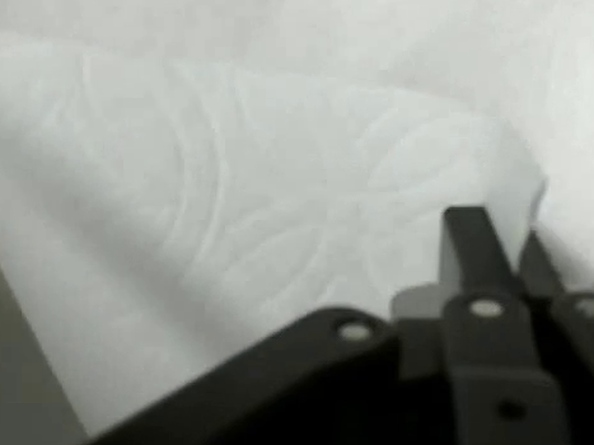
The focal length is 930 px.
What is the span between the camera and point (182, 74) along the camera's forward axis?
0.211 meters

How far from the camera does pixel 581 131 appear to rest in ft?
0.808

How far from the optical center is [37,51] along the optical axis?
20.3cm

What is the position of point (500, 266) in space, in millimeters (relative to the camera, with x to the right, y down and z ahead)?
(31, 7, 142)

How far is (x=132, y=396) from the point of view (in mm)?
223

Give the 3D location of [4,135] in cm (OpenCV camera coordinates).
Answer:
(-6.4, -1.9, 20.5)

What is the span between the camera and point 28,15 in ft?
0.670

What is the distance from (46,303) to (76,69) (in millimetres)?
55

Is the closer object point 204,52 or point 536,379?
point 536,379

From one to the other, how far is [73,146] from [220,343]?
0.056 metres

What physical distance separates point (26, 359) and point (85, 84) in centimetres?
6.7

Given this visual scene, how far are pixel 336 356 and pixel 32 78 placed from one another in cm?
11.9

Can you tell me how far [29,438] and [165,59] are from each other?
0.317 feet

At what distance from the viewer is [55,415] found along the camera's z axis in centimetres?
22.8

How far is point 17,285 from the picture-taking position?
0.217m

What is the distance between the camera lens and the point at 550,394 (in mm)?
101

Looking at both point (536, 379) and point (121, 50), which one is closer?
point (536, 379)

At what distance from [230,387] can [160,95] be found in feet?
0.371

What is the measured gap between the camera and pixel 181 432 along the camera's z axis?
101 mm

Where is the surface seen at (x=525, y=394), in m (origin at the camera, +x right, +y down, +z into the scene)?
(0.025, 0.018, 0.101)
